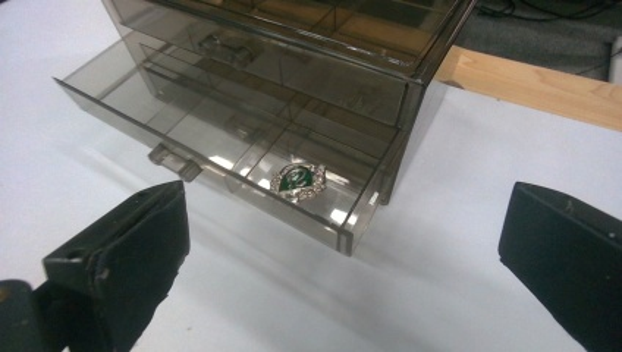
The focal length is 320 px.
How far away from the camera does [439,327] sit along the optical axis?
0.177 metres

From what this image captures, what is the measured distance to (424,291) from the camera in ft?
0.618

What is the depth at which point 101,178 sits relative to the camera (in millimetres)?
244

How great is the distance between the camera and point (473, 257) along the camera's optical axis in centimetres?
19.9

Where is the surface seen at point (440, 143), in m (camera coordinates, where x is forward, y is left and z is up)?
(0.252, -0.104, 0.027)

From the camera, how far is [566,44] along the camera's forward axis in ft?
4.260

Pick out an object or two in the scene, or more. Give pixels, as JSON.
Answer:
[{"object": "bottom drawer", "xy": [222, 156]}]

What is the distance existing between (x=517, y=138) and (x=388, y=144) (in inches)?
5.51

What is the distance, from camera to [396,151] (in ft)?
0.556

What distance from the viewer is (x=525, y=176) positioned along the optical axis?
0.761ft

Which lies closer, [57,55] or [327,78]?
[327,78]

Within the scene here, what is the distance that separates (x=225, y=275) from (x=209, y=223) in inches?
1.55

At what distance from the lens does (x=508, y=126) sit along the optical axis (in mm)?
260

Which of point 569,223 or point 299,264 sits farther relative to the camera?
point 299,264

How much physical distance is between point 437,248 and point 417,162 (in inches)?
2.74

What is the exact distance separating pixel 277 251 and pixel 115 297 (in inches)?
5.91

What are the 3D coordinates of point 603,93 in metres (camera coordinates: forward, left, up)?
(0.305, -0.283, 0.081)

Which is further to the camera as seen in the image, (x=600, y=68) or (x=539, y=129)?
(x=600, y=68)
